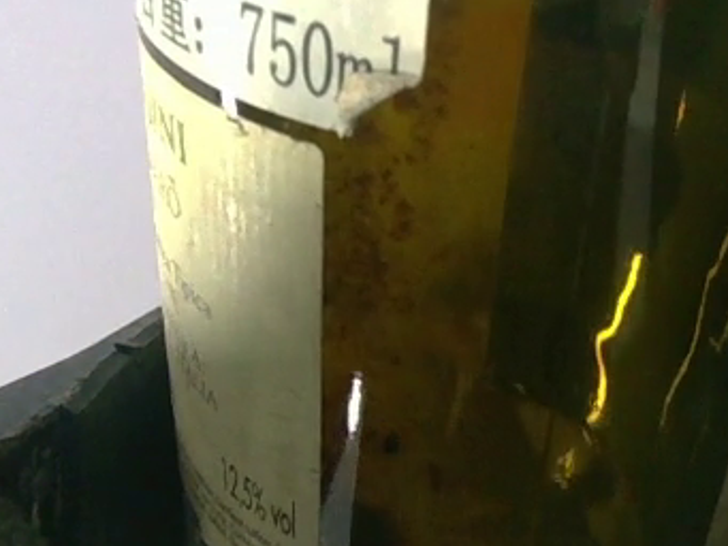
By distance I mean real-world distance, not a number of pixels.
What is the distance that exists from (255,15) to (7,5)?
58.7cm

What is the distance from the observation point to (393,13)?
0.068 meters

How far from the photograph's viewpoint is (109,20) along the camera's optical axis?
60.8cm

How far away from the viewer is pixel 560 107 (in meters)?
0.069

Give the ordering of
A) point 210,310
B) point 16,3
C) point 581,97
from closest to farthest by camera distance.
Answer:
1. point 581,97
2. point 210,310
3. point 16,3

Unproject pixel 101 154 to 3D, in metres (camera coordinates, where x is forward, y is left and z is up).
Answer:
(0.617, 0.164, 0.076)

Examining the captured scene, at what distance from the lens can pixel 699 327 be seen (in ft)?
0.260

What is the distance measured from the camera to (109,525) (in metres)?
0.111

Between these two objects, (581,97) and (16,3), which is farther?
(16,3)

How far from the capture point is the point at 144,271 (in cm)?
62.7

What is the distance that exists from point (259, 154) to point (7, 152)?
1.893ft

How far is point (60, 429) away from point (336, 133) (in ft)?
0.151

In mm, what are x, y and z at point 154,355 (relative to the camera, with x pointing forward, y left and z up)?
(122, 25, -10)

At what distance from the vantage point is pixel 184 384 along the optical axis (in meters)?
0.103

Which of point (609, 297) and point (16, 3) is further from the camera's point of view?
point (16, 3)

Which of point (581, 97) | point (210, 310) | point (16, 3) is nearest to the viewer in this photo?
point (581, 97)

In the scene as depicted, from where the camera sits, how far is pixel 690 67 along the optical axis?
68 millimetres

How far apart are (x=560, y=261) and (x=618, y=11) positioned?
2.1 centimetres

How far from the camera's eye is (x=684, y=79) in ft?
0.224

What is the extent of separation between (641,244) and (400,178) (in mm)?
21

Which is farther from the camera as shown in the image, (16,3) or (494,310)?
(16,3)

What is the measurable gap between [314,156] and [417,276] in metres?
0.013

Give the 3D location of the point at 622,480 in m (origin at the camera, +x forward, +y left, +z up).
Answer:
(0.085, -0.024, -0.020)
